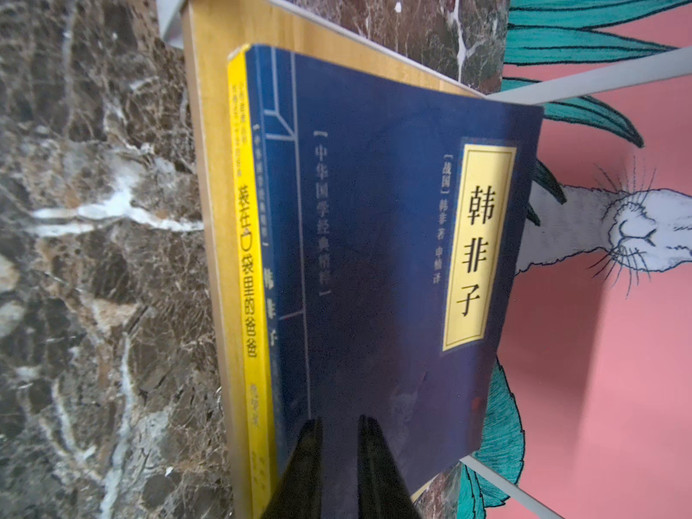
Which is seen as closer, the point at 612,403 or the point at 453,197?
the point at 453,197

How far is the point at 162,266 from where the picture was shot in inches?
4.90

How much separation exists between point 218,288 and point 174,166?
0.182 feet

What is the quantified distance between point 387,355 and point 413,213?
0.185ft

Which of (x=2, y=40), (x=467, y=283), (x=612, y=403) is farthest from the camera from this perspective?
(x=612, y=403)

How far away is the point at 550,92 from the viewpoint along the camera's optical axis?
19.1 centimetres

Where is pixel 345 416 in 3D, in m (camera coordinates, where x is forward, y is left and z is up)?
(0.115, 0.000, -0.059)

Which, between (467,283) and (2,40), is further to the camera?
(467,283)

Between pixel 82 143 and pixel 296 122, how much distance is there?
0.08 meters

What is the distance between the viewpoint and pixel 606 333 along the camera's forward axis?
28.6 centimetres

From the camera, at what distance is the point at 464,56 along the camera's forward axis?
0.854ft

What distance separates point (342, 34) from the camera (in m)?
0.13

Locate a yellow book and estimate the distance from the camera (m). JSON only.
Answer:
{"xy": [248, 270], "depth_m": 0.103}

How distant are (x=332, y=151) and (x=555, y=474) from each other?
42.7 centimetres

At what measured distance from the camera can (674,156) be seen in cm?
24.5

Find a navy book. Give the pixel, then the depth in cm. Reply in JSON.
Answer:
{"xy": [385, 247], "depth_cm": 11.1}

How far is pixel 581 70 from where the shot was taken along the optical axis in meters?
0.28

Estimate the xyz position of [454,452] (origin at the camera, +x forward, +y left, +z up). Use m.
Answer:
(0.171, -0.064, -0.107)

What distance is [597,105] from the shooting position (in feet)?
0.90
